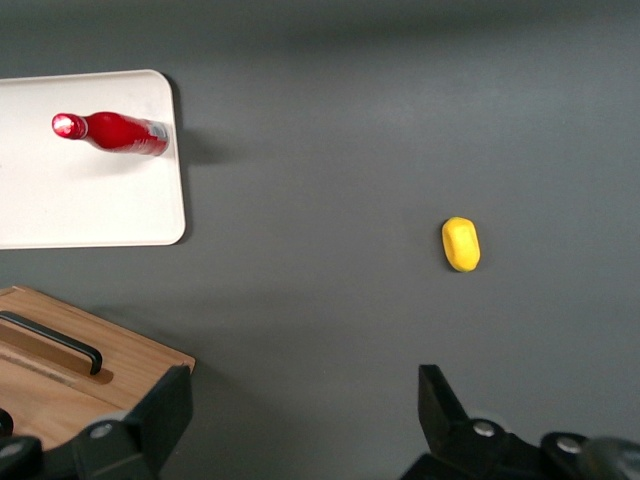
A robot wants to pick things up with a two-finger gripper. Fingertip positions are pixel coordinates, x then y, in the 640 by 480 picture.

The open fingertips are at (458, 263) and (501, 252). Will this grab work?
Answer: No

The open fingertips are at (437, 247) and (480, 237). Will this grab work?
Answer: Yes

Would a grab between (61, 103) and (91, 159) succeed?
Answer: Yes

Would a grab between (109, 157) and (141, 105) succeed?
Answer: No

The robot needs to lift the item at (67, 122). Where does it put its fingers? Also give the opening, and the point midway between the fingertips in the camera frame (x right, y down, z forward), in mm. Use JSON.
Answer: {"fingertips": [[86, 102], [86, 155]], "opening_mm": 60, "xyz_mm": [-279, -130, 446]}

